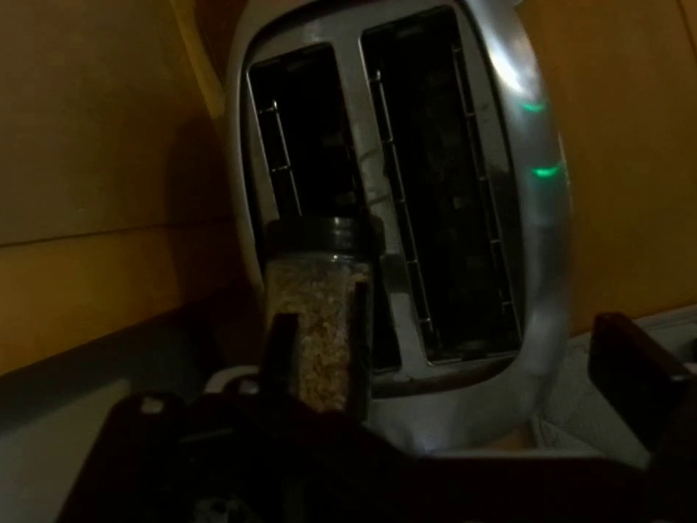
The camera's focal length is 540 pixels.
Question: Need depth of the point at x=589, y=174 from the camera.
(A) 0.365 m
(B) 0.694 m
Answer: A

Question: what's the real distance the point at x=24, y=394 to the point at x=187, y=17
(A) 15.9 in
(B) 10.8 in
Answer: B

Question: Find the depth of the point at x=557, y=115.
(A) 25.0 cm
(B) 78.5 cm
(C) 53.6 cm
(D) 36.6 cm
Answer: D

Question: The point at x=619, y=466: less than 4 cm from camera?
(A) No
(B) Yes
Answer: A

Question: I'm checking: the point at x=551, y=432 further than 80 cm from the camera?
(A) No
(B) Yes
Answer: A

